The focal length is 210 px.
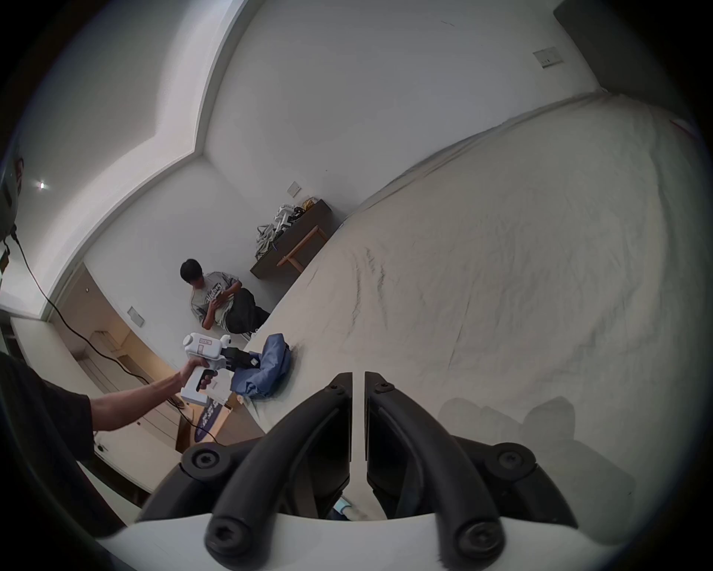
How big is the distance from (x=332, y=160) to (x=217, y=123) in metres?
1.457

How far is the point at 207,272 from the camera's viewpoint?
1833mm

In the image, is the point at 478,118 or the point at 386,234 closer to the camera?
the point at 386,234

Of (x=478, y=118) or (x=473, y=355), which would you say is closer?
(x=473, y=355)

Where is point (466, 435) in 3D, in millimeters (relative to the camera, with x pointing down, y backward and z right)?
(138, -145, 101)

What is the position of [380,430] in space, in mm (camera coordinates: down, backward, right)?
(58, -72, 10)

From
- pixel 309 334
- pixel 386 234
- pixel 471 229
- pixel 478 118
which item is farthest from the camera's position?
pixel 478 118

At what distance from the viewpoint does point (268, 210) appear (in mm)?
2143

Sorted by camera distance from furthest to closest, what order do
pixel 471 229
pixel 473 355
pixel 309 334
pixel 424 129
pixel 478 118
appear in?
1. pixel 424 129
2. pixel 478 118
3. pixel 309 334
4. pixel 471 229
5. pixel 473 355

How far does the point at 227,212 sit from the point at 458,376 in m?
2.598

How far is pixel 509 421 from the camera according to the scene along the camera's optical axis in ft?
0.415

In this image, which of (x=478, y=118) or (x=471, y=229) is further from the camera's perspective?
(x=478, y=118)

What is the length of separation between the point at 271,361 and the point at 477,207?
0.578m

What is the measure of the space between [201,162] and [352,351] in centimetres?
289.6

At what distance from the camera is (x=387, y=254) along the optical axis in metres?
0.548

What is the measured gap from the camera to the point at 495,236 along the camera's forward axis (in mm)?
300

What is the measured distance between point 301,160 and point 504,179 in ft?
5.200

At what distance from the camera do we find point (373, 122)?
107.9 centimetres

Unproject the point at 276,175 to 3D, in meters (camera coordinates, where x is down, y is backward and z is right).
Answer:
(-1.042, -1.730, -0.760)

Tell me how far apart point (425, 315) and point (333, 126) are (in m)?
1.482

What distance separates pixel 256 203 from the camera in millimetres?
2142

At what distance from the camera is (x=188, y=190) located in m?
1.734

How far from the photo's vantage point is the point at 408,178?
1100mm
